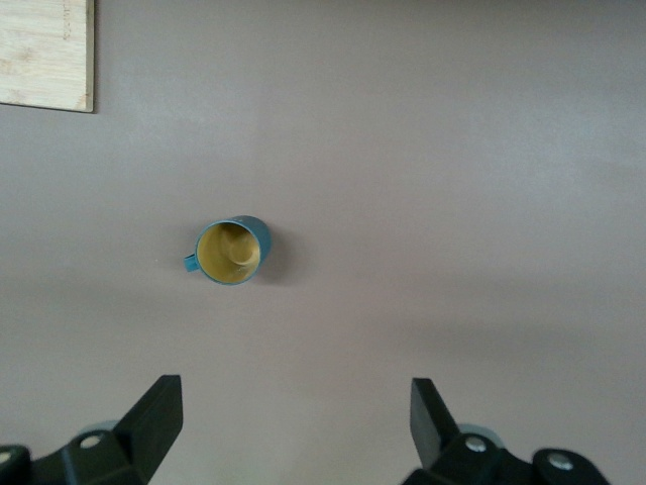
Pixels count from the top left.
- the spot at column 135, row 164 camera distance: 56 cm.
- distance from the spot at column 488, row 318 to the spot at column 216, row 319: 41 cm.
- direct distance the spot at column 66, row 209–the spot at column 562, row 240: 73 cm.
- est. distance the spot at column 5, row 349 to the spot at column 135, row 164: 37 cm.
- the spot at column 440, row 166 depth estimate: 55 cm.
